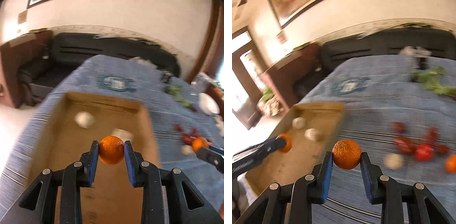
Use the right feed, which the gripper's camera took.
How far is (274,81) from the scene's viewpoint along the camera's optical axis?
1.27 meters

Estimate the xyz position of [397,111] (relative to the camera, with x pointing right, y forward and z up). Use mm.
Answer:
(120, 246, 3)

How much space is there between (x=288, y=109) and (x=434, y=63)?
1671mm

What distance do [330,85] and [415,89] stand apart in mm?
325

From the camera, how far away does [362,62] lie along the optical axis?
581 millimetres

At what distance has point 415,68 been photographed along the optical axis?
0.39 meters

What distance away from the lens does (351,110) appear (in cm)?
31.8

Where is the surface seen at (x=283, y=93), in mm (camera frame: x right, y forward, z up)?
(-794, 1413, 252)

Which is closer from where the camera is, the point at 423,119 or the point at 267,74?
the point at 423,119

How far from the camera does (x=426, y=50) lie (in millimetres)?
707

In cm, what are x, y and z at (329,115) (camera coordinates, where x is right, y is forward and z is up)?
(-4.1, 33.1, -1.1)

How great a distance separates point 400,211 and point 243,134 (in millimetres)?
3505

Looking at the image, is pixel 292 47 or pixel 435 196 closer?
pixel 435 196

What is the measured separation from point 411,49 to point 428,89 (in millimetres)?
661

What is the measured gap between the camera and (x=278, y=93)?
4.524 feet

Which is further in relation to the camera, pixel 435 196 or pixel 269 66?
pixel 269 66

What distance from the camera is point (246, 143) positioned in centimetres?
192.2

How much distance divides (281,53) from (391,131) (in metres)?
2.94

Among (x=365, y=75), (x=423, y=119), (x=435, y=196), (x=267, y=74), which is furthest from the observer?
(x=267, y=74)

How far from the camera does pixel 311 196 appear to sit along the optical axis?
0.192 feet

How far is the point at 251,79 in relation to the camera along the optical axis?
2.39 metres

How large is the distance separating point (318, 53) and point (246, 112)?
2398 millimetres

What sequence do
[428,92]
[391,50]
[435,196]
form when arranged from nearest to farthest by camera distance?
[435,196], [428,92], [391,50]
